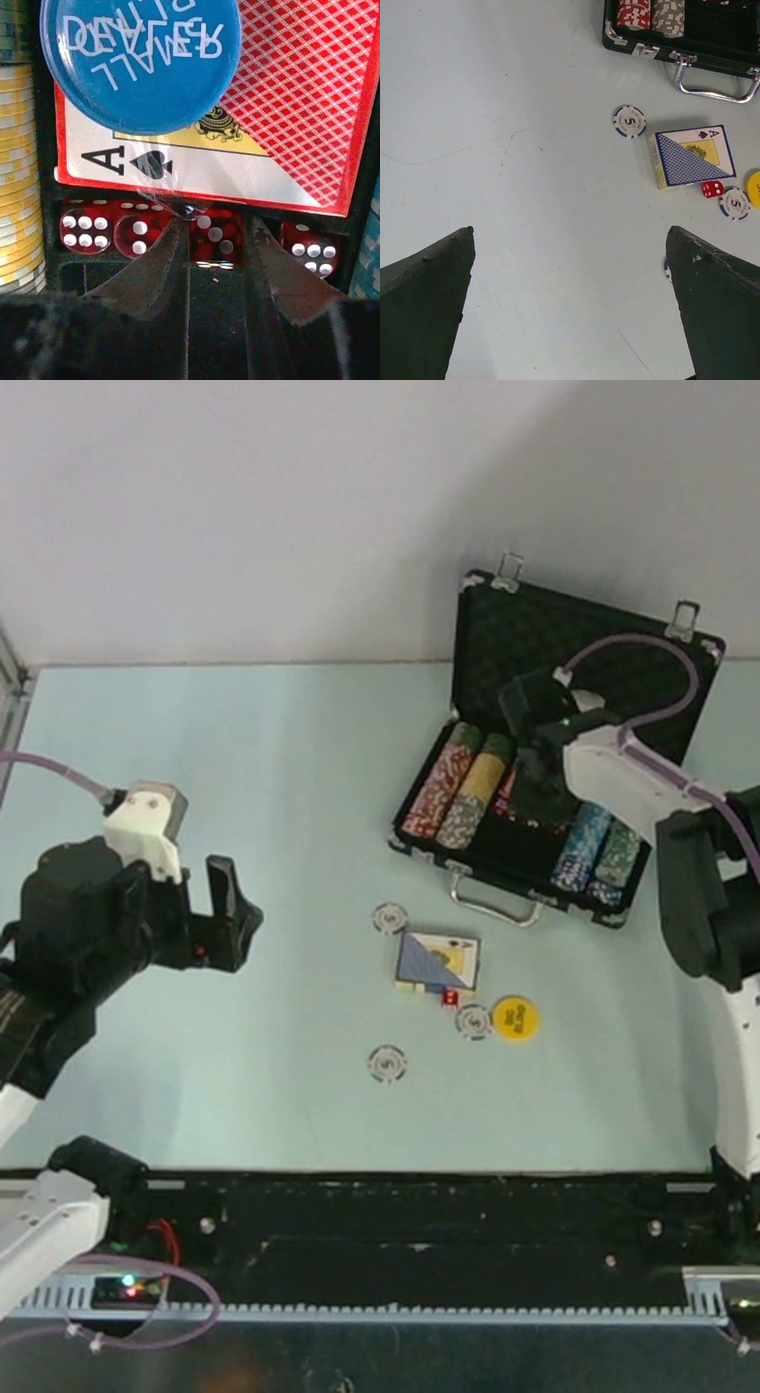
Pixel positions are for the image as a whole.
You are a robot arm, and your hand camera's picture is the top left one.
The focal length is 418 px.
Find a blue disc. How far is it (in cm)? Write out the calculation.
Pixel: (139, 33)
Edge pixels: (40, 38), (240, 38)
Size in the image = 240 − 40 = 200 px
Actual size ≈ 5.0 cm
Depth = focal length × actual size ÷ size in the image = 418 × 5.0 ÷ 200 = 10.4 cm
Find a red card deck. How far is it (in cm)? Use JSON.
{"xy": [289, 106], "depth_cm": 11.6}
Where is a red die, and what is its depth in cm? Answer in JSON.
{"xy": [218, 237], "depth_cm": 13.5}
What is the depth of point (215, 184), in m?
0.13
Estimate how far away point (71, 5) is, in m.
0.10
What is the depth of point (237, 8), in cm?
9.8
